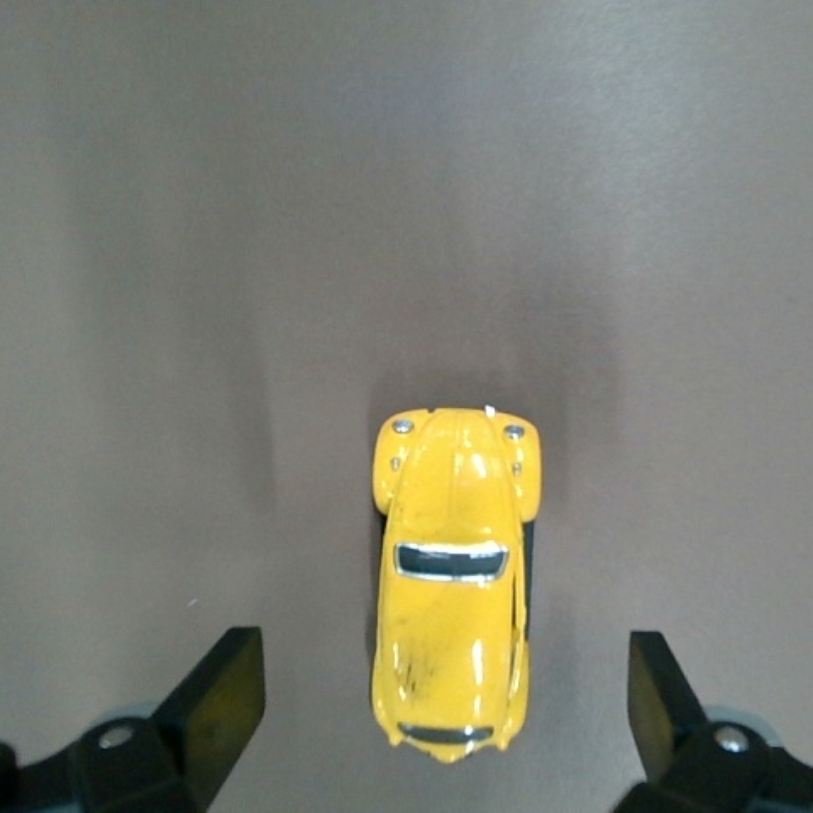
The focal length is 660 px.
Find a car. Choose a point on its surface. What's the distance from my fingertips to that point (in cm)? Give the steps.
Where the fingertips would meet: at (452, 647), depth: about 16.4 cm
Car: at (449, 585), depth: about 16.8 cm
Forward = object depth - fingertip depth = 16.8 - 16.4 = 0.4 cm
Right of the fingertips: about -0.1 cm
Down from the fingertips: about -1.5 cm
Distance = sqrt(forward^2 + right^2 + down^2) = sqrt(0.4^2 + (-0.1)^2 + (-1.5)^2) = 1.6 cm
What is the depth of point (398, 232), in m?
0.192
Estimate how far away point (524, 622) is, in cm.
17.4
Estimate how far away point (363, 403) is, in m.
0.198
